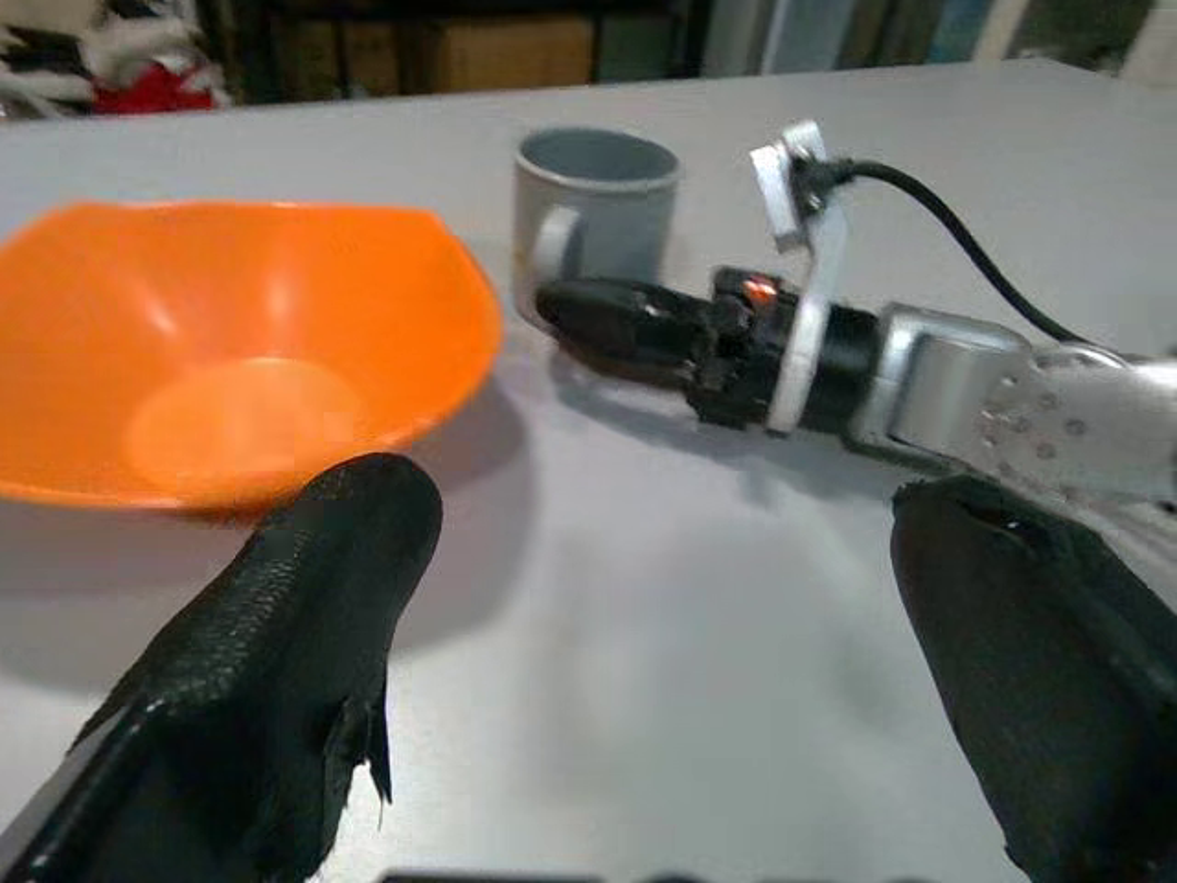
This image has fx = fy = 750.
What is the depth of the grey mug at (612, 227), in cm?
35.3
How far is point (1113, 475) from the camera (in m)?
0.234
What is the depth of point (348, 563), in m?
0.072
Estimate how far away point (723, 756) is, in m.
0.210
